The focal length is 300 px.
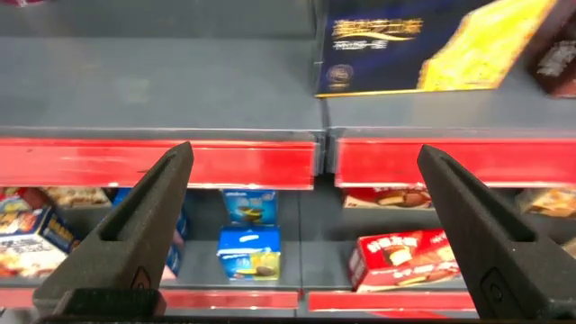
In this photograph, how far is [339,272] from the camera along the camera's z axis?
1.820ft

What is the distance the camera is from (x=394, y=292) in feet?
1.74

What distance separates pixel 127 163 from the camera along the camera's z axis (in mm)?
233

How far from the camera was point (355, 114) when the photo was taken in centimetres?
23.4

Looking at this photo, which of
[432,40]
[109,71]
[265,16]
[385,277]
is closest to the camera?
[432,40]

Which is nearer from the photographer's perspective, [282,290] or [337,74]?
[337,74]

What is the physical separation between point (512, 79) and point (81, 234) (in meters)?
0.72

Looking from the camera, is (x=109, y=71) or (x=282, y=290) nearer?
(x=109, y=71)

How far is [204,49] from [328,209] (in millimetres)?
437

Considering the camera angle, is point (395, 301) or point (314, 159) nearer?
point (314, 159)

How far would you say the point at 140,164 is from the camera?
0.765ft

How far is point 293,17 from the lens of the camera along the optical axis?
0.33 m

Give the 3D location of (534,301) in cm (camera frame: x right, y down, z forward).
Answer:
(5.5, 3.1, 6.5)

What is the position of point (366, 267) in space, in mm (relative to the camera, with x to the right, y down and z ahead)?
(128, 170, 471)

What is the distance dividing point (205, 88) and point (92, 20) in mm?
189

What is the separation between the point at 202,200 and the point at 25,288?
345 mm

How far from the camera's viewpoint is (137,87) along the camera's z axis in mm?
257

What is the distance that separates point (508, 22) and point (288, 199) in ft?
1.64

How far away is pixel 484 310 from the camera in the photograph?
8.2cm

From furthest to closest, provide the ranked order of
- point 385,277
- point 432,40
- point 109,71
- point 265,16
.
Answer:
point 385,277 > point 265,16 > point 109,71 > point 432,40

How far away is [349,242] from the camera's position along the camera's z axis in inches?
23.13

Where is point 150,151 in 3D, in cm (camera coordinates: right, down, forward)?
(-10.5, -0.8, 22.8)

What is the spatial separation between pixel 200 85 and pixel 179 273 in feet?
1.38
